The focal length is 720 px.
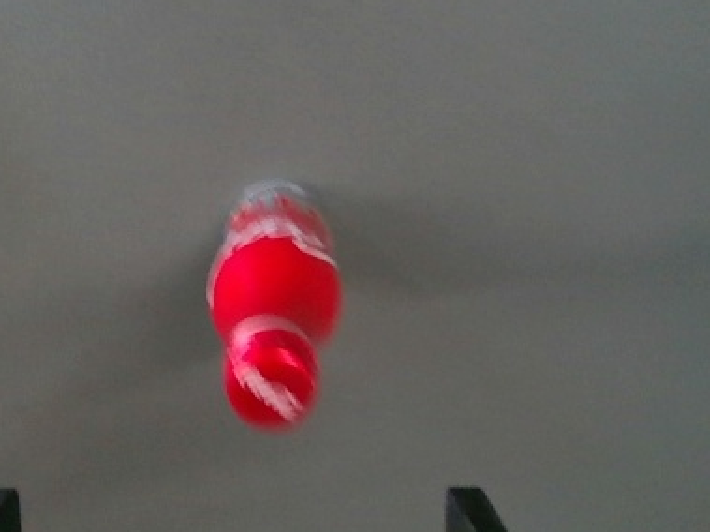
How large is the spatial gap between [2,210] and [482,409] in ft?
0.919

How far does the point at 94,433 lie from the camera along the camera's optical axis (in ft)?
1.295

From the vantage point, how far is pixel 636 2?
35.6cm

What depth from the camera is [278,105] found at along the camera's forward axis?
13.87 inches

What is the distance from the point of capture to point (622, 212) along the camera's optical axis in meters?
0.388

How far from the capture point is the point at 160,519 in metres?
0.415

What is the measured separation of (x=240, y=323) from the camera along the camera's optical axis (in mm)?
234

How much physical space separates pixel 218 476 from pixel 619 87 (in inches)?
11.71

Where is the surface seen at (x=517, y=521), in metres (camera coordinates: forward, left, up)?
(0.440, -0.095, -0.151)

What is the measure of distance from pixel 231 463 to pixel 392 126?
208mm

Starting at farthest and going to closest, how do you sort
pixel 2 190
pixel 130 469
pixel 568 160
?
pixel 130 469
pixel 568 160
pixel 2 190

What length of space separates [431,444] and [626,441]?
4.37 inches

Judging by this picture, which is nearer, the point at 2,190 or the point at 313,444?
the point at 2,190

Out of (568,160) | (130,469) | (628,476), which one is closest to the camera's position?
(568,160)

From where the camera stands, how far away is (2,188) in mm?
349

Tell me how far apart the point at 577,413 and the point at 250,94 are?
25.2 cm

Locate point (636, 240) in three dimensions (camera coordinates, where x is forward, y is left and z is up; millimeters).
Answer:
(393, -145, 13)

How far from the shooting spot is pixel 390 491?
16.72 inches

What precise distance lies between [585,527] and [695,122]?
0.781 feet

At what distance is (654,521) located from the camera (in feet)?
1.471

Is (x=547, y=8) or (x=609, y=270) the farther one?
(x=609, y=270)

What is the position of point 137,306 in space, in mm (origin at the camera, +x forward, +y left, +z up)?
(375, 116, -22)

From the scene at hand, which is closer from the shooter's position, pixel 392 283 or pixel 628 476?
pixel 392 283
